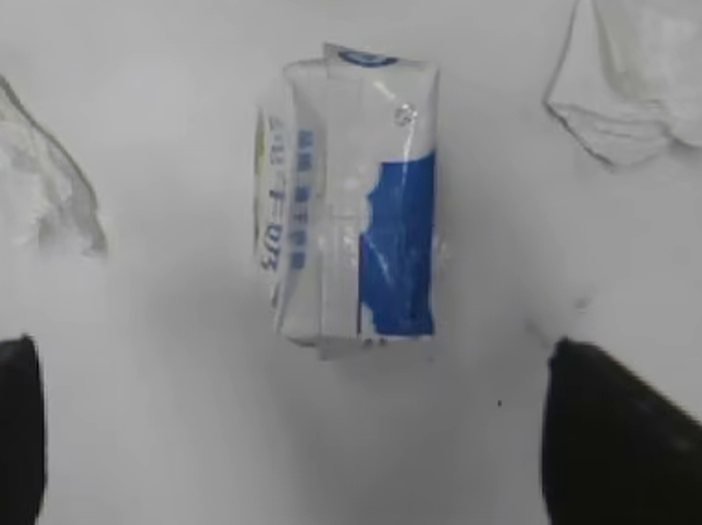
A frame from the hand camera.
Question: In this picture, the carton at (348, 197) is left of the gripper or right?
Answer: Right, judging by the image.

